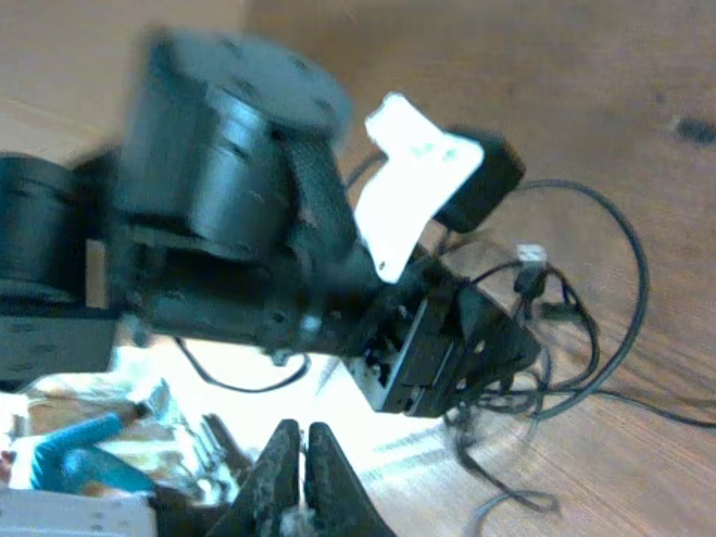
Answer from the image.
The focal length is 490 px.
- If I'm looking through this camera, how far away is the spot at pixel <458, 85>?
(A) 46.1 centimeters (B) 28.3 centimeters
- (A) 46.1 centimeters
- What's farther from the viewpoint: the spot at pixel <8, 279> or the spot at pixel <700, 410>?
(A) the spot at pixel <700, 410> (B) the spot at pixel <8, 279>
- (A) the spot at pixel <700, 410>
- Between the spot at pixel <700, 410> and the spot at pixel <369, 148>, what's the distance?
(A) 37.8 centimeters (B) 19.8 centimeters
- (A) 37.8 centimeters
- What's the range from the camera to the spot at pixel <27, 209>?
(A) 15.1 centimeters (B) 31.0 centimeters (C) 63.7 centimeters
- (A) 15.1 centimeters
- Estimate the distance that separates the spot at pixel <458, 85> and the spot at pixel <445, 81>. Answer in centimeters.
- 2.0 centimeters
- Find the depth of the spot at pixel <445, 81>.
(A) 145.1 centimeters (B) 47.5 centimeters (C) 83.0 centimeters
- (B) 47.5 centimeters
- Give the 3D distance separating the spot at pixel <8, 279> and the spot at pixel <369, 428>.
(A) 14.3 centimeters (B) 38.2 centimeters (C) 23.3 centimeters
- (B) 38.2 centimeters
- Is the camera more than 24 centimeters away from the spot at pixel <369, 148>?
(A) No (B) Yes
- (B) Yes
